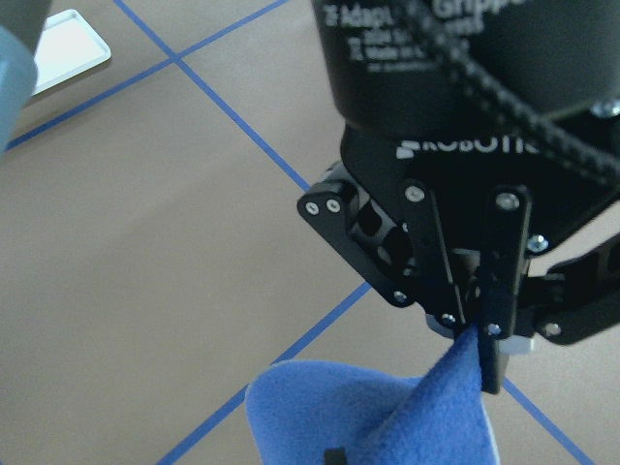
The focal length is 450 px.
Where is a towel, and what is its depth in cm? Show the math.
Position in the image: (315, 412)
Edges: (254, 436), (480, 396)
Size in the image = √((480 − 254)² + (436 − 396)²) = 230 px
Actual size ≈ 10.0 cm
Depth = focal length × actual size ÷ size in the image = 450 × 10.0 ÷ 230 = 19.6 cm
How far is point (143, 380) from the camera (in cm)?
42.9
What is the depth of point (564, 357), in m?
0.468
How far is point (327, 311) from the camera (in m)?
0.471
